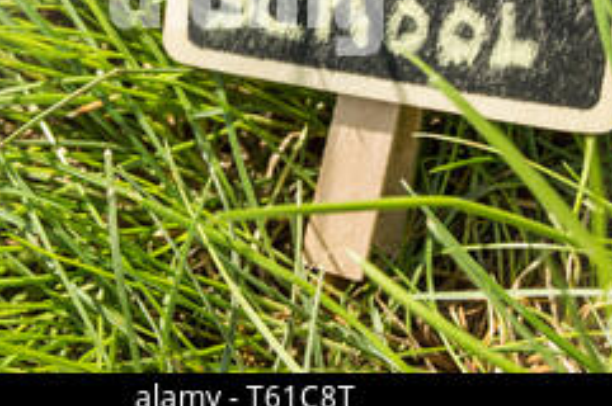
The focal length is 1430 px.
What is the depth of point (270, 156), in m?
0.240
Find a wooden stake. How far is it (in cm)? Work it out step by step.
Location: (361, 178)
Endpoints: (339, 272), (384, 102)
Size in the image = sqrt((384 - 339)**2 + (272 - 102)**2) = 176 px
True size ~ 2.6 cm
Depth = focal length * true size / size in the image = 1430 * 2.6 / 176 = 21.1 cm
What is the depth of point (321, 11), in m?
0.212
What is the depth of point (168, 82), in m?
0.225
